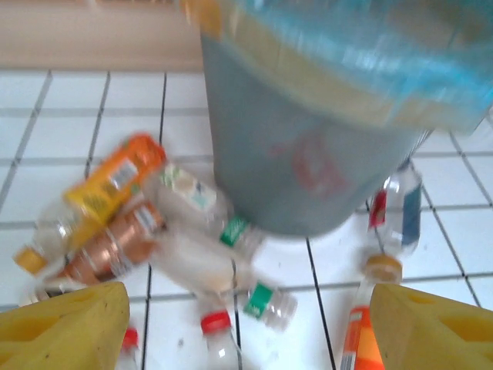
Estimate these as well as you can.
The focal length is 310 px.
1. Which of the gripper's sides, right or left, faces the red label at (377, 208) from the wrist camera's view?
right
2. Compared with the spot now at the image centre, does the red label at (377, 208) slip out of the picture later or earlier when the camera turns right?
later
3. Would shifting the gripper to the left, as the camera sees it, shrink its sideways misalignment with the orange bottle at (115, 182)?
yes
